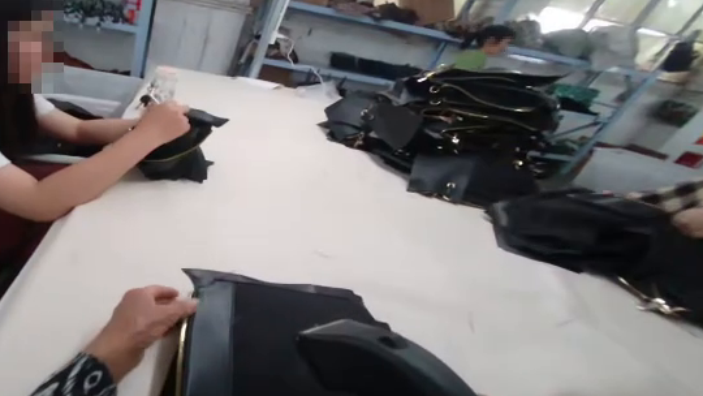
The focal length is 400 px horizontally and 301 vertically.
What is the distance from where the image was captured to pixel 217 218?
65.9cm

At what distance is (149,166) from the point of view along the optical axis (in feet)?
2.288

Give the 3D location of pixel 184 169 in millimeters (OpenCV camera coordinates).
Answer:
(-324, -71, 732)

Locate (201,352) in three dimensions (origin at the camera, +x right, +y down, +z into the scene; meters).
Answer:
(-0.139, 0.191, 0.362)

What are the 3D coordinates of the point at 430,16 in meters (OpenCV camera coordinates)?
(0.570, -1.896, 3.432)

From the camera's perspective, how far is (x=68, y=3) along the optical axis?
253.9cm

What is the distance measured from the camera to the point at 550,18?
483.5 cm

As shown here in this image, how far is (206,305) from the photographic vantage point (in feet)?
1.359

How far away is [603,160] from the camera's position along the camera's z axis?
3.921 m

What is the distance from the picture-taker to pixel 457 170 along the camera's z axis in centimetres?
122.3

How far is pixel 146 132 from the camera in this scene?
2.000ft

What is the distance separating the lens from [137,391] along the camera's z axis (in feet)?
1.094

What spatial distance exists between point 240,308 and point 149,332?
4.97 inches
